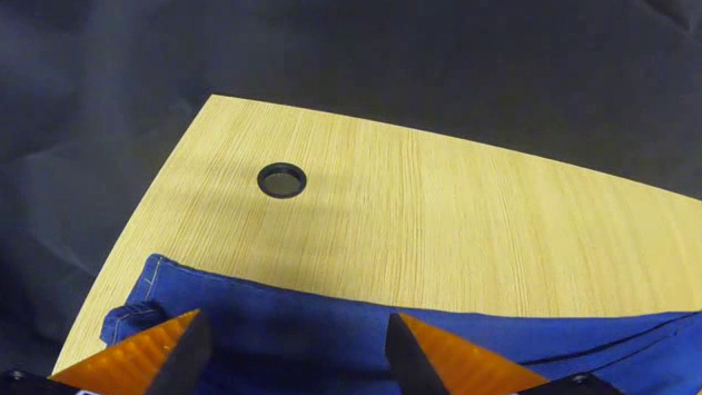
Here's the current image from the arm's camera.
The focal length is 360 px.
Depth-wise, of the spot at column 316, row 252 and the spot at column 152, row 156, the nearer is the spot at column 316, row 252.
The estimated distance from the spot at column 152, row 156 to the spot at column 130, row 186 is 9 centimeters.
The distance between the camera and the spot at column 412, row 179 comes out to 46 centimeters.
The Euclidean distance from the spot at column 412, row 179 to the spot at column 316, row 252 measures 18 centimeters.
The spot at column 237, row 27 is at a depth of 40 centimeters.
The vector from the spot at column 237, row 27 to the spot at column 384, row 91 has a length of 23 centimeters.
